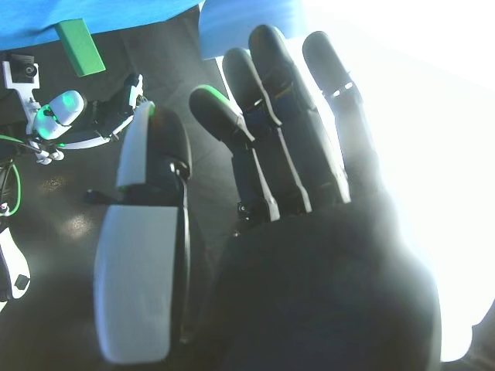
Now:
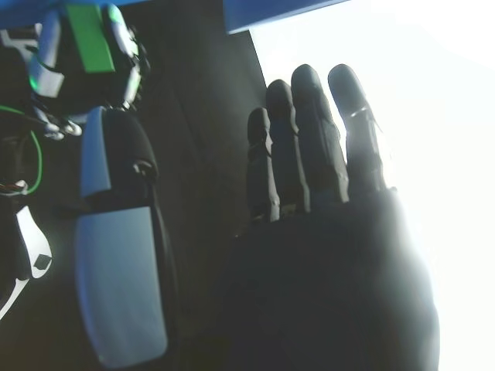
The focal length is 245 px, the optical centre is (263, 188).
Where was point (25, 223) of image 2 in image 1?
[6, 244]
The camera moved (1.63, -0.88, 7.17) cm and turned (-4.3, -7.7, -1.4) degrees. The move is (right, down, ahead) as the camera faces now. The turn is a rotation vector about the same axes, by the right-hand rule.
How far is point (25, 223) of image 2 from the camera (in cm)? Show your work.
In image 1: (6, 244)
Lens distortion: too large to triangulate
Depth by eye ≈ 43.9 cm
